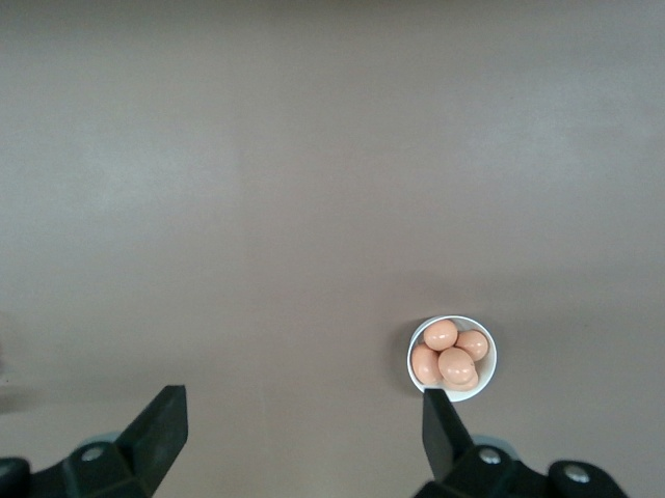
**Work out how far the gripper fingertips are from the brown egg at (x=472, y=341).**
41.9 centimeters.

**Ignoring left-right and up-down, how far ahead of the fingers along the gripper's axis is the white bowl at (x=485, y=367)?**
36.0 centimeters.

**How far should the hand move laterally to line up with the white bowl?**
Right: 21.7 centimeters.

